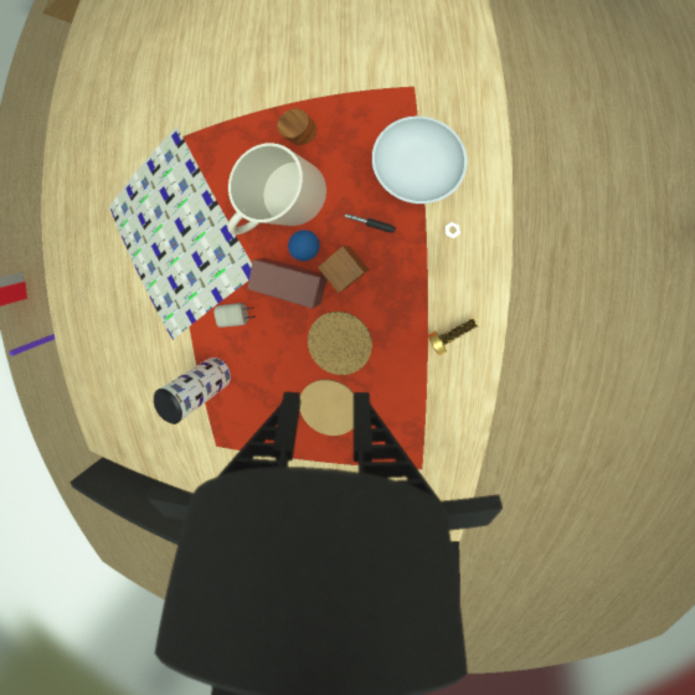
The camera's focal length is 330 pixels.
Of the ball near [303, 245] and the surface at [199, 438], the one nearer the lens is the ball near [303, 245].
Checking the surface at [509, 602] against the surface at [215, 241], the one with less depth is the surface at [215, 241].
From the viewpoint of this photo, the bolt near [443, 339] is 15 inches away.
When the coaster near [339, 343] and the nut near [457, 228] are compared by distance to the camera, the closer is the nut.
The Euclidean distance from the plug near [372, 224] to the cylinder near [297, 127] measures 6 inches.
The image puts the plug near [372, 224] at a depth of 15 inches.
The distance between the camera and the cylinder near [297, 127] comes out to 13 inches.
